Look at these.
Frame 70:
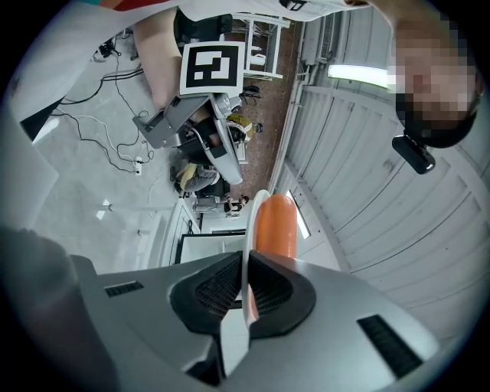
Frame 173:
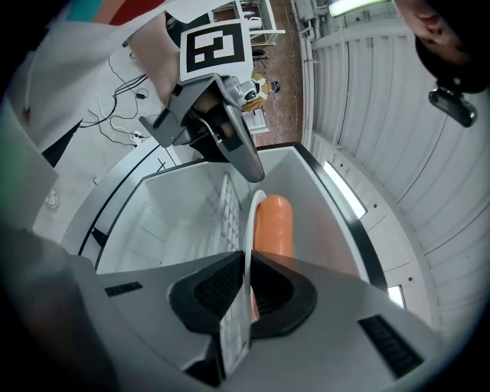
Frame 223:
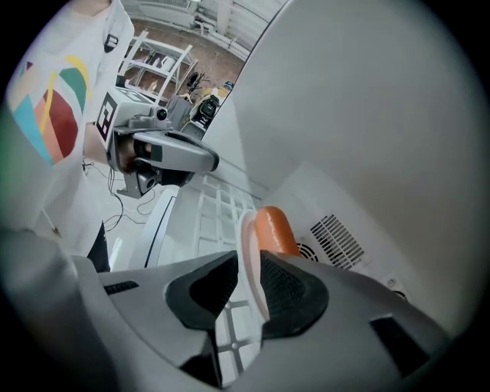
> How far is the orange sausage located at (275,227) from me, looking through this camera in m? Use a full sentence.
Looking through the camera, the orange sausage located at (275,227) is about 0.13 metres away.
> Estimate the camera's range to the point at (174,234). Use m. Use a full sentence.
The distance from the camera to the point at (174,234) is 0.29 metres.
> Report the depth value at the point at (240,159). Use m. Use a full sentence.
Relative to the camera, the point at (240,159) sits at a depth of 0.23 metres.
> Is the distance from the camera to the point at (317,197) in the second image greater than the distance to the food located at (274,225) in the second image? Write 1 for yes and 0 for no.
1
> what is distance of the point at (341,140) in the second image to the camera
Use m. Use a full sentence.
The point at (341,140) in the second image has a depth from the camera of 1.73 metres.
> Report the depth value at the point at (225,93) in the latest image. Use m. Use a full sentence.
The point at (225,93) in the latest image sits 1.24 metres from the camera.
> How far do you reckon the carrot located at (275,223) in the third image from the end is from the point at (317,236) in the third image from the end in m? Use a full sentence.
The 3D distance between the carrot located at (275,223) in the third image from the end and the point at (317,236) in the third image from the end comes to 2.68 metres.
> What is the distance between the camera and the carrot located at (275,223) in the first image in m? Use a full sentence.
The carrot located at (275,223) in the first image has a depth from the camera of 0.13 metres.
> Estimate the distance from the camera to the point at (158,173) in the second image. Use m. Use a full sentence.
Looking through the camera, the point at (158,173) in the second image is about 0.27 metres away.
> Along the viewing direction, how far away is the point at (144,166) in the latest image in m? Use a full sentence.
The estimated depth of the point at (144,166) in the latest image from the camera is 0.14 metres.
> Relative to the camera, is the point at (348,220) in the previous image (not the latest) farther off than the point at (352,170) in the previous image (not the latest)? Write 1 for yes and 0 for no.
0
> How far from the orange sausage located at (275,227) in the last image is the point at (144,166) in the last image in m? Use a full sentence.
The distance from the point at (144,166) in the last image to the orange sausage located at (275,227) in the last image is 0.21 metres.
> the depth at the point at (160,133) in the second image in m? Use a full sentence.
Measured from the camera, the point at (160,133) in the second image is 0.12 metres away.
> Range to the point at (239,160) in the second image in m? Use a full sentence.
Measured from the camera, the point at (239,160) in the second image is 0.14 metres away.
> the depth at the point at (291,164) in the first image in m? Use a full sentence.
From the lens, the point at (291,164) in the first image is about 3.11 metres away.
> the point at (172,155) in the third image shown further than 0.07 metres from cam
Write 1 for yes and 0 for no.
1
